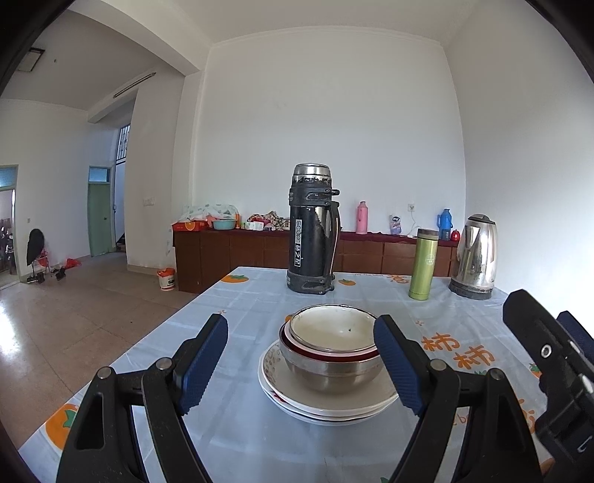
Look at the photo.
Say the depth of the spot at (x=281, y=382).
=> about 238 mm
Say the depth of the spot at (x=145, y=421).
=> about 157 mm
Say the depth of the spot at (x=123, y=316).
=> about 1780 mm
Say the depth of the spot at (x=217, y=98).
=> about 2496 mm
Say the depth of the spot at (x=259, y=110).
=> about 2463 mm
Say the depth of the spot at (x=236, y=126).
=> about 2548 mm
